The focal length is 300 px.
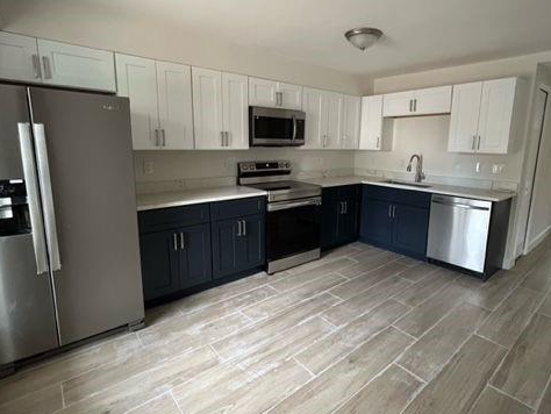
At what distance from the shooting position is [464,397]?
5.96ft

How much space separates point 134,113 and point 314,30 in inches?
71.7

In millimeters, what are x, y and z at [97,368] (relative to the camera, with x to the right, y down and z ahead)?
(-1177, 1063, 2154)

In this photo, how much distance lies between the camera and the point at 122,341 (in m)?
2.42

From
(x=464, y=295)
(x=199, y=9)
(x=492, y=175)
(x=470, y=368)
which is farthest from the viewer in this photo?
(x=492, y=175)

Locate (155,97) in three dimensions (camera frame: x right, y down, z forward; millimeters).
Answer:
(-1088, -1014, 2818)

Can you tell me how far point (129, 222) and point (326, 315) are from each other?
176 centimetres

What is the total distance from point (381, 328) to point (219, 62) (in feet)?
9.91

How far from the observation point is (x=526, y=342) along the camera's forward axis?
227 centimetres

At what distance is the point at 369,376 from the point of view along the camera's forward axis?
6.57 ft

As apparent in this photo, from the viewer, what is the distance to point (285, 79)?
3.75m

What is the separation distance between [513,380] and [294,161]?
3194 millimetres

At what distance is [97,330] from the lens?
2.35m

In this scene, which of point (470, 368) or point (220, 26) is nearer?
point (470, 368)

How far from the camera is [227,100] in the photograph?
10.6 feet

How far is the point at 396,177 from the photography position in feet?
15.1

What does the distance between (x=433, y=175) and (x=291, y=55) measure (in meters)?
2.54

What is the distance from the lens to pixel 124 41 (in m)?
2.69

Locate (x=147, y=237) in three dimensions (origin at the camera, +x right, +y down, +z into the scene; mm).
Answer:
(-1068, 249, 2648)

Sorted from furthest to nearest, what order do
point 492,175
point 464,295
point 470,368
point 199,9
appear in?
point 492,175, point 464,295, point 199,9, point 470,368

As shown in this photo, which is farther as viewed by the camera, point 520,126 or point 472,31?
point 520,126

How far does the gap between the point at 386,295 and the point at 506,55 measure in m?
3.00

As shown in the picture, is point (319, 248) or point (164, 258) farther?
point (319, 248)
